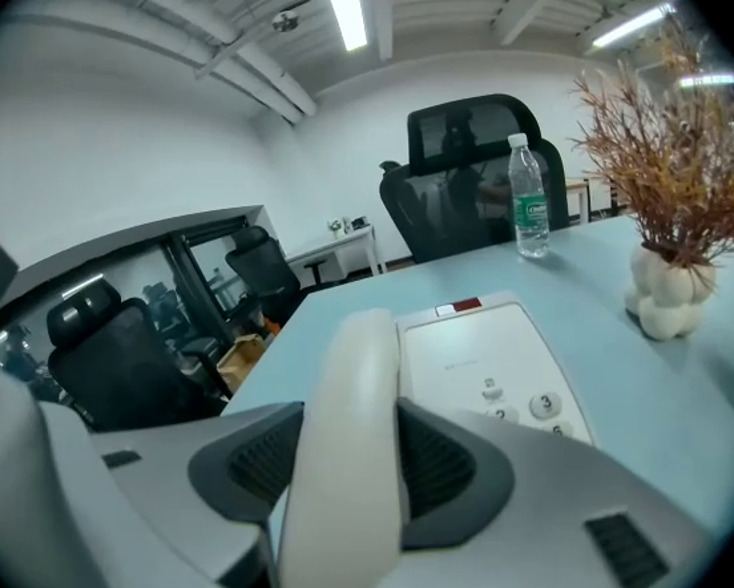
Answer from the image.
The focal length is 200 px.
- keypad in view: yes
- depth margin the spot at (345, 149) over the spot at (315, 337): 193 centimetres
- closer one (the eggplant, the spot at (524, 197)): not in this picture
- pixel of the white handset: (345, 466)
